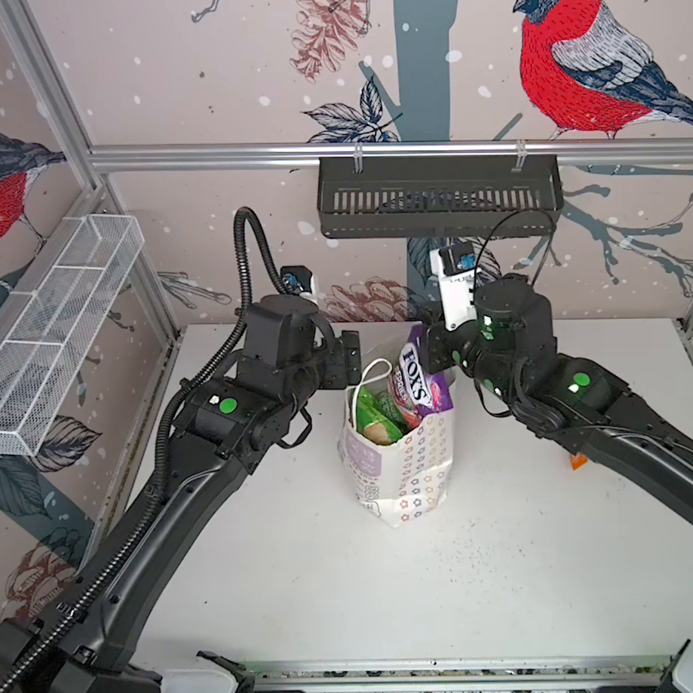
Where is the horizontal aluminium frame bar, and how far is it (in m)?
(325, 154), 0.952 m
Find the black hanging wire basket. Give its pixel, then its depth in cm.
(357, 201), 95.0 cm
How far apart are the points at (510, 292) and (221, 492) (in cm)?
31.7
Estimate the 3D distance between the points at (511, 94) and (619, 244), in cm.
39.9
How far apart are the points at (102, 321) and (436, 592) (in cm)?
65.8
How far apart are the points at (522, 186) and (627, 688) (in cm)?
79.5
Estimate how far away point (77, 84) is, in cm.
87.5
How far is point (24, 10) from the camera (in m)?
0.77
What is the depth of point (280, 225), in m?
1.08
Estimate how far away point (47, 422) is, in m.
0.69
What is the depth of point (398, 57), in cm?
86.1
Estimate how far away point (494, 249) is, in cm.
113.3
